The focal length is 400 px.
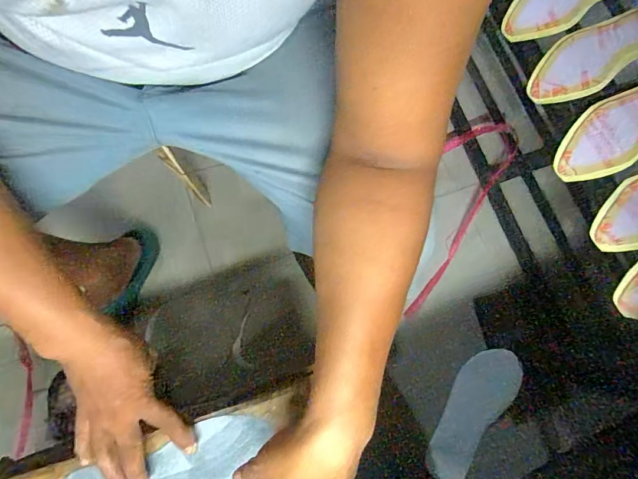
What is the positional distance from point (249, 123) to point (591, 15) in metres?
0.592

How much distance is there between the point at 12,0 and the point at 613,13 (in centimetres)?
75.3

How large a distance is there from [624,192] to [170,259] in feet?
2.805

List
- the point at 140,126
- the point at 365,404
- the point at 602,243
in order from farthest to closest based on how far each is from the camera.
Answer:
the point at 602,243, the point at 140,126, the point at 365,404

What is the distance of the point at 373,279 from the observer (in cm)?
31.0

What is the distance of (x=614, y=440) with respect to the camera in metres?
0.626

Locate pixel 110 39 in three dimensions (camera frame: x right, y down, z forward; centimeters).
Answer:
(-15.9, -15.4, 30.9)

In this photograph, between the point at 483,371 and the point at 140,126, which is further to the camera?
the point at 483,371

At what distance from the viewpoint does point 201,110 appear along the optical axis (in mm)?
396

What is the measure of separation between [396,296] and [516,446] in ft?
2.044

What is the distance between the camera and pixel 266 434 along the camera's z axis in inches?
18.81

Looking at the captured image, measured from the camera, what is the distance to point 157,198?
0.918 meters

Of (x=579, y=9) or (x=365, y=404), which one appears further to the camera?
(x=579, y=9)

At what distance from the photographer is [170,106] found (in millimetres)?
392

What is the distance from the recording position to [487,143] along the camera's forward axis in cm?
88.3

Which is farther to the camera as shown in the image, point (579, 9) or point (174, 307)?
point (174, 307)

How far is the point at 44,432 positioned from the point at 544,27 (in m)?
1.174

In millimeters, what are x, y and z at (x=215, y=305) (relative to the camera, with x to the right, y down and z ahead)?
(-232, 147, 922)

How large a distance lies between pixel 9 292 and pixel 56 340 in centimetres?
6.4

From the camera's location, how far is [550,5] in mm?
584

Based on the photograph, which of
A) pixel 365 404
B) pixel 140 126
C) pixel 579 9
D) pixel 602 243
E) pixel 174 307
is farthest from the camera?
pixel 174 307

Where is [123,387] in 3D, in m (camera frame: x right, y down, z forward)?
(-0.198, 0.149, 0.424)

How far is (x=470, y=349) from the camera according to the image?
2.909 feet
